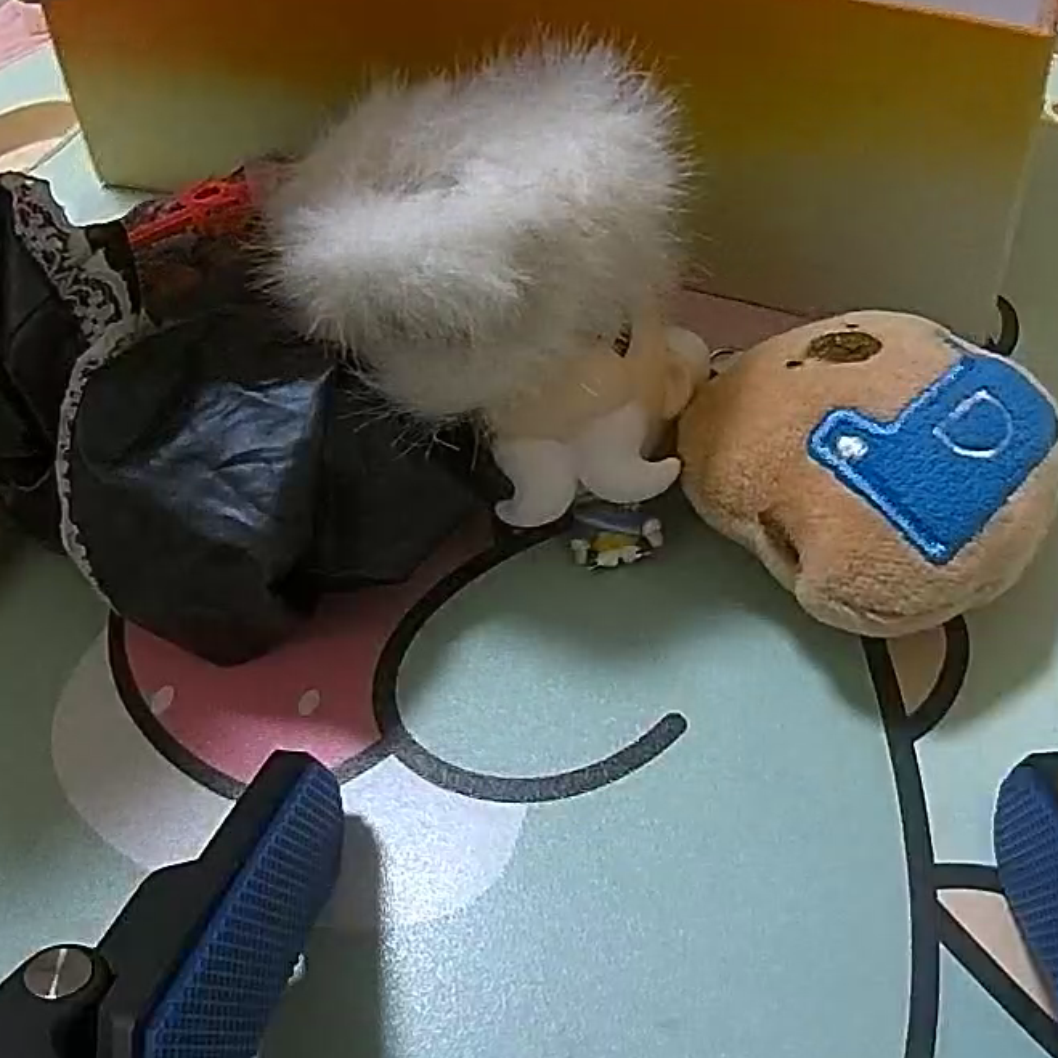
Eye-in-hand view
Question: To slide the tan plush at pixel <887, 466> to the nearest side edge of the photo, which way should it move, left or right?
Answer: right

Question: If the tan plush at pixel <887, 466> slid sideways at a constant speed, which way, right or left, would get it out of the photo later?
Answer: left

